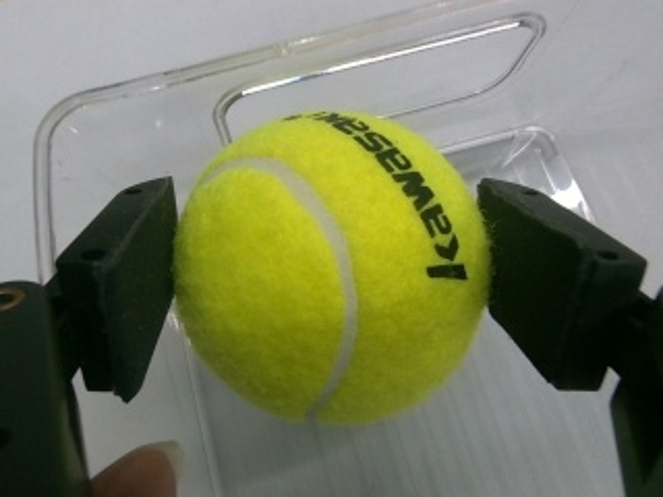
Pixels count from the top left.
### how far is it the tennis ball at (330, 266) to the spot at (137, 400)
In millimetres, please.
107 mm

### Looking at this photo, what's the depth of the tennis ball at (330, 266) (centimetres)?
6.3 cm

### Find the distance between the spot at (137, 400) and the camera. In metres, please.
0.138 m

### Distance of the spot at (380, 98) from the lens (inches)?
6.9 in

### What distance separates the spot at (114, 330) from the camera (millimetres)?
71 mm

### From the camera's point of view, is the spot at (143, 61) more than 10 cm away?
Yes

